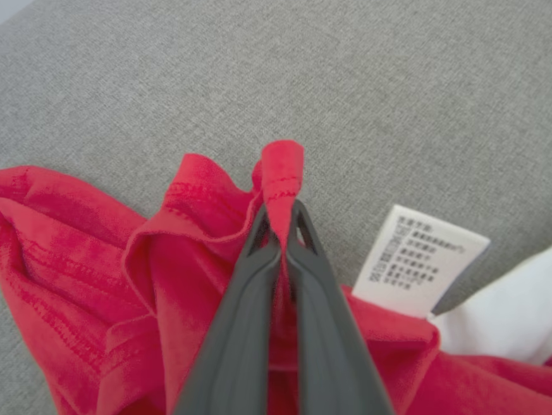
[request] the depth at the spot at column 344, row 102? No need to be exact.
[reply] In camera coordinates, the spot at column 344, row 102 has a depth of 6 inches.
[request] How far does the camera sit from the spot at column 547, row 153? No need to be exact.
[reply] The depth at the spot at column 547, row 153 is 5 inches.
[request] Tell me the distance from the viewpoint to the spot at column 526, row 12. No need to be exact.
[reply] The depth at the spot at column 526, row 12 is 6 inches.
